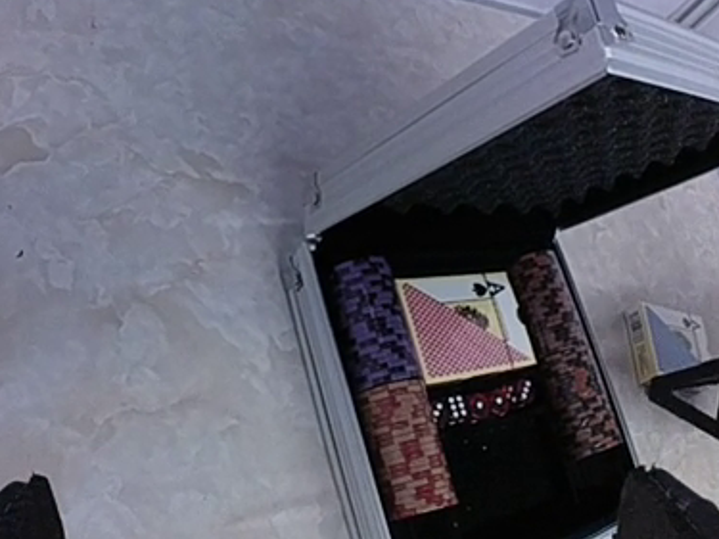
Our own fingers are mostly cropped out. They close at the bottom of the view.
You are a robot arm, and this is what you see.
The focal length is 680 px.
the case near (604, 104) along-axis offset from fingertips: 15.8 centimetres.
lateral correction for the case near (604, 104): 10.0 centimetres to the right.
